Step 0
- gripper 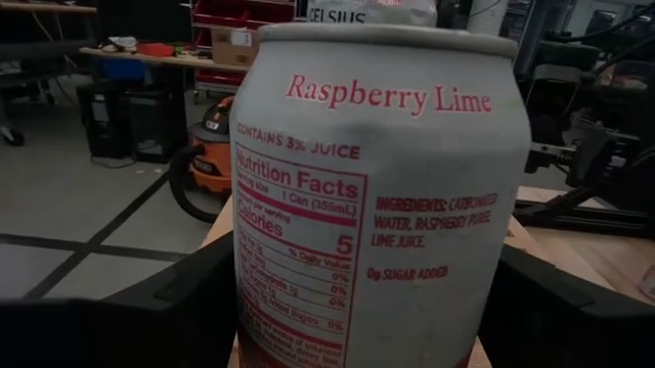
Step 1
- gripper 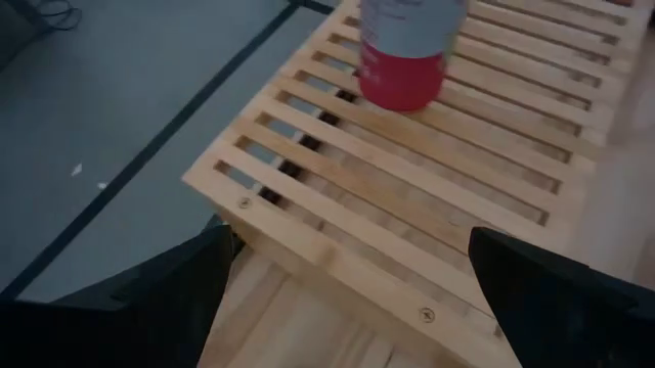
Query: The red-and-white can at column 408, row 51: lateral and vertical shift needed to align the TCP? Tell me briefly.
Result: Approximately 3.8 cm to the right and 6.5 cm up.
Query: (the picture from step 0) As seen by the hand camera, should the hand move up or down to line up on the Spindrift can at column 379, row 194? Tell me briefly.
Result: It's up.
